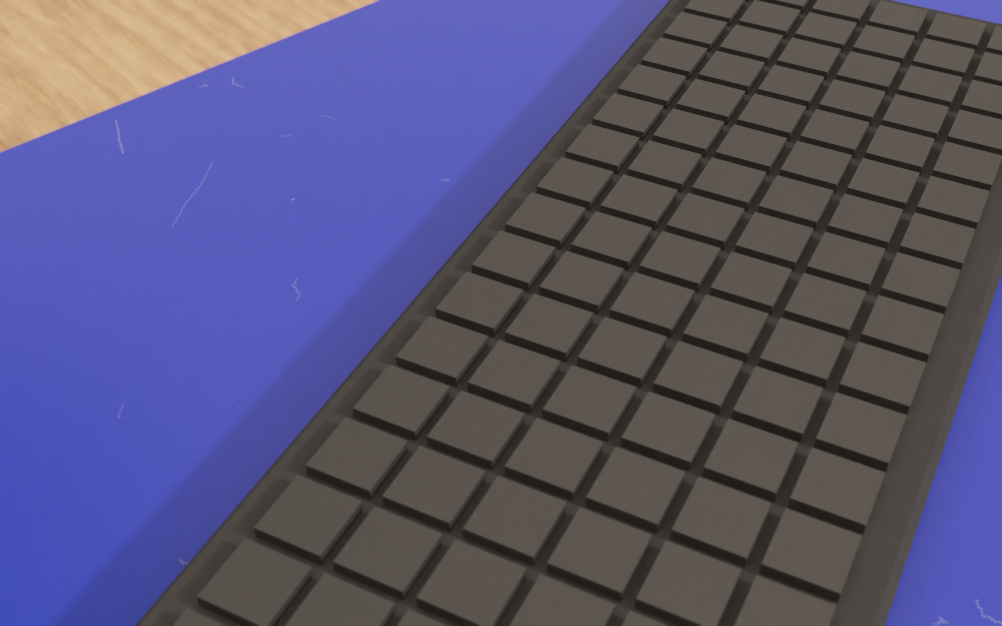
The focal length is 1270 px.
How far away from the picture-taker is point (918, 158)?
35.8 cm

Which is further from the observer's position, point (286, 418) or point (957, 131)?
point (957, 131)

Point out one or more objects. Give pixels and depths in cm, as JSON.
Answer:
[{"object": "keyboard", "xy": [664, 352], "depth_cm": 30.3}]

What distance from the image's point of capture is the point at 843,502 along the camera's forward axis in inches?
10.40

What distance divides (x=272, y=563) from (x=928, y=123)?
0.233 meters

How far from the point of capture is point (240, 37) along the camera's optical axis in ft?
6.341

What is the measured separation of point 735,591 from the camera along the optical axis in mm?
251

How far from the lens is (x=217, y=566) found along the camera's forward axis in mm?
255

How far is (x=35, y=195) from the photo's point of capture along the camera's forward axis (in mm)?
374

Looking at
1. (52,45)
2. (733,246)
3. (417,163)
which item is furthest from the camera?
(52,45)

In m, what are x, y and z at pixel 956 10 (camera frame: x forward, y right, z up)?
(0.459, 0.164, 0.109)

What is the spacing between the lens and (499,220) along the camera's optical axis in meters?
0.342

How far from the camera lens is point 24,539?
27.8cm

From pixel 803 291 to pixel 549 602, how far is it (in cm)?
11.4

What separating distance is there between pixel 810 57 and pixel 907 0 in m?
0.089

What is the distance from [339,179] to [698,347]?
0.429 feet

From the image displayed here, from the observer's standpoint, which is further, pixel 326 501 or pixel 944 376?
pixel 944 376

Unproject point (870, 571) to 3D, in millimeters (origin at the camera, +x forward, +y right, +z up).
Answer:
(255, 74, -52)
